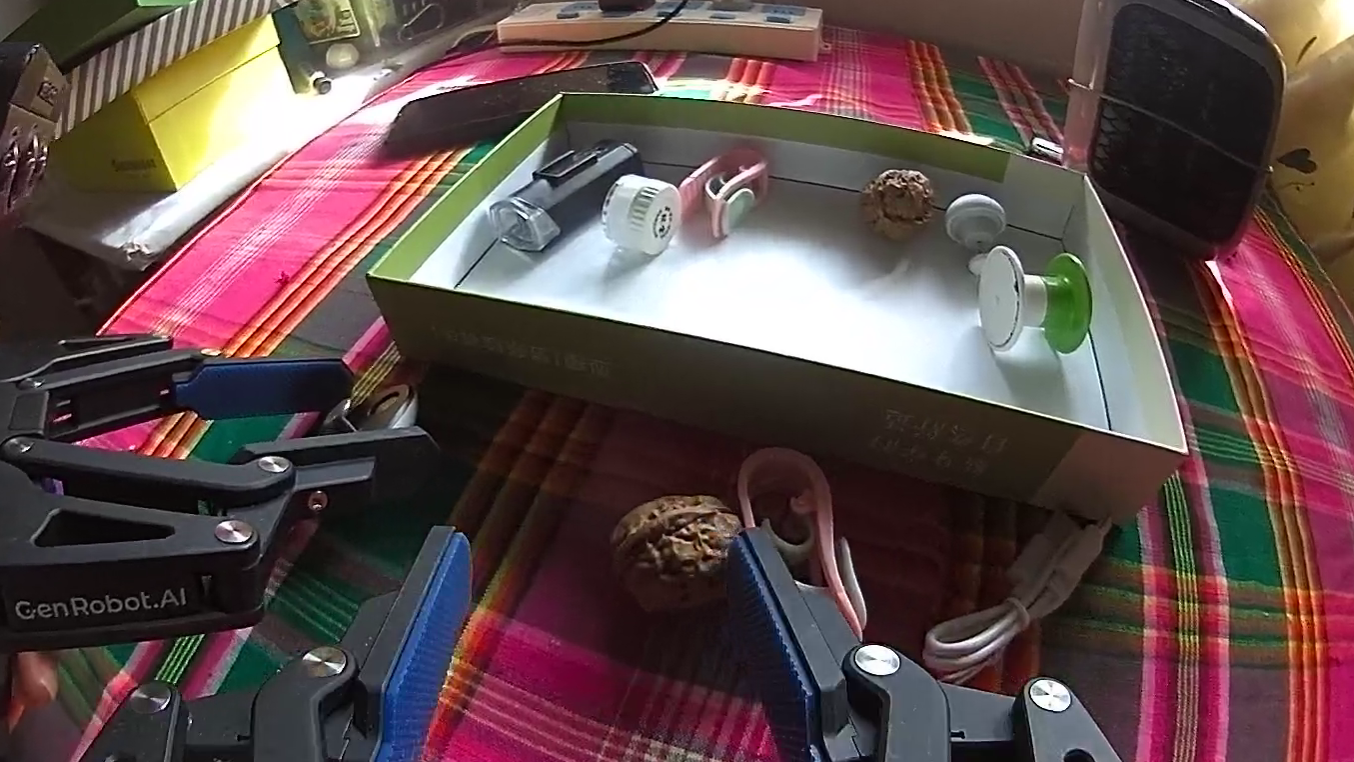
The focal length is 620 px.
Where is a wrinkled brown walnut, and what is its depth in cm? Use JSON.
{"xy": [673, 544], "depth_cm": 12.6}
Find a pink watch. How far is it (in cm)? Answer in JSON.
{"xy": [733, 178], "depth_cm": 22.3}
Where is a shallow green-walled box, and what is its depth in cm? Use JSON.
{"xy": [810, 332], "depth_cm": 18.9}
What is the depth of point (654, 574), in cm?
12.5
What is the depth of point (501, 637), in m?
0.137
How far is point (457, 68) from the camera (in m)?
0.442
